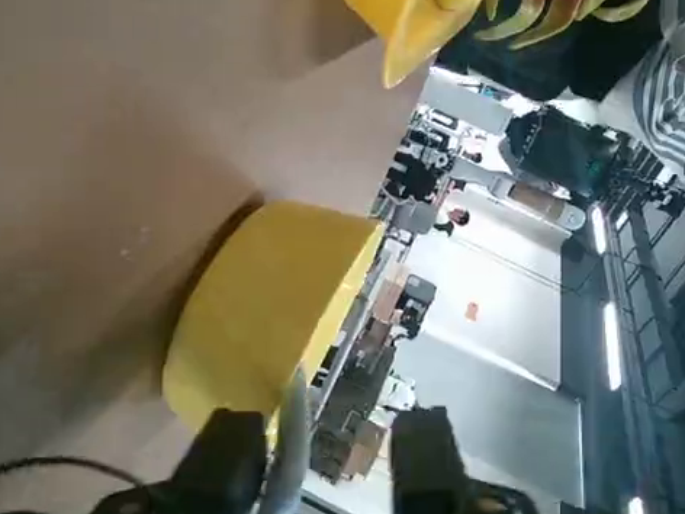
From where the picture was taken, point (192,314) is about 0.19 m away.
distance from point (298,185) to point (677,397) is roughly 5.21 m
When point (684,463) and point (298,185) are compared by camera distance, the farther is point (684,463).
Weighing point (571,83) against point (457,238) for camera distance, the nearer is point (571,83).
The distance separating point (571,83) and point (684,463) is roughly 4.45 m.
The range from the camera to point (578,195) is 2.06 m.
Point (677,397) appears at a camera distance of 4.51 m.
